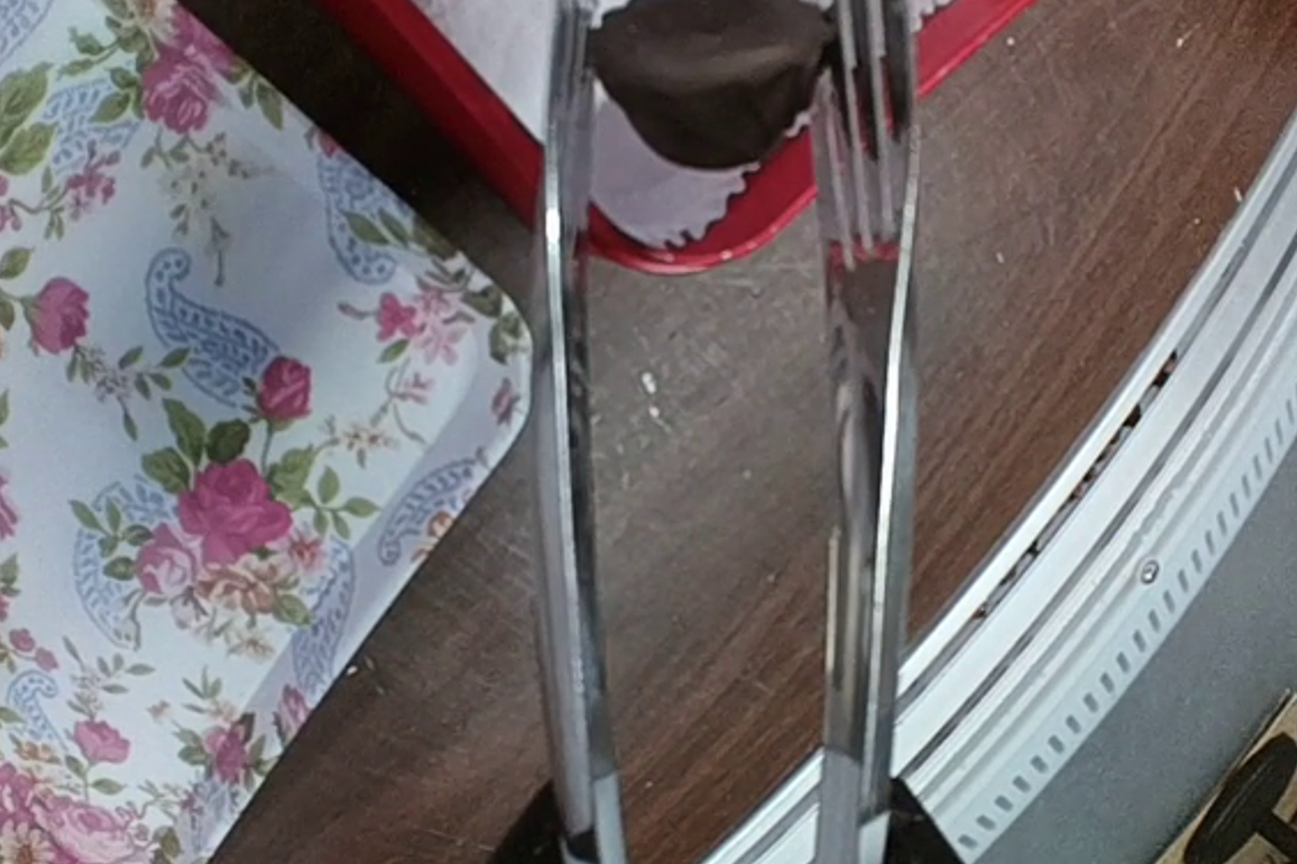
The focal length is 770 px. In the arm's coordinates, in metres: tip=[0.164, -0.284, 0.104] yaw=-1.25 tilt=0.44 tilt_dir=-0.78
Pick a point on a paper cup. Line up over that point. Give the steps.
Paper cup: at (510, 3)
Spot straight below the gripper: (567, 547)
Offset right in the picture: about -0.011 m
Offset up in the picture: about 0.119 m
Picture right, in the arm's axes = (cos(yaw), sin(yaw)) = (cos(-1.25), sin(-1.25)) = (0.315, -0.949)
Picture up, in the arm's axes = (-sin(yaw), cos(yaw)) = (0.949, 0.315)
Move = offset right * picture right + offset up * picture up = -0.011 * (0.315, -0.949) + 0.119 * (0.949, 0.315) = (0.109, 0.048) m
Target = tip + move = (0.164, -0.284) + (0.109, 0.048) = (0.273, -0.236) m
Distance to move = sqrt(0.109^2 + 0.048^2) = 0.119 m
Lined up before the move (within 0.02 m)? 0.119 >= 0.02, so no
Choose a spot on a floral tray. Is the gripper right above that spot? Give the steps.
Floral tray: at (169, 415)
Spot straight below the gripper: (567, 547)
Offset right in the picture: about -0.086 m
Offset up in the picture: about 0.041 m
Picture right, in the arm's axes = (cos(yaw), sin(yaw)) = (cos(-1.25), sin(-1.25)) = (0.315, -0.949)
Picture up, in the arm's axes = (-sin(yaw), cos(yaw)) = (0.949, 0.315)
Move = offset right * picture right + offset up * picture up = -0.086 * (0.315, -0.949) + 0.041 * (0.949, 0.315) = (0.012, 0.095) m
Target = tip + move = (0.164, -0.284) + (0.012, 0.095) = (0.176, -0.189) m
Distance to move = sqrt(0.012^2 + 0.095^2) = 0.096 m
Lined up (within 0.02 m)? 0.096 >= 0.02, so no
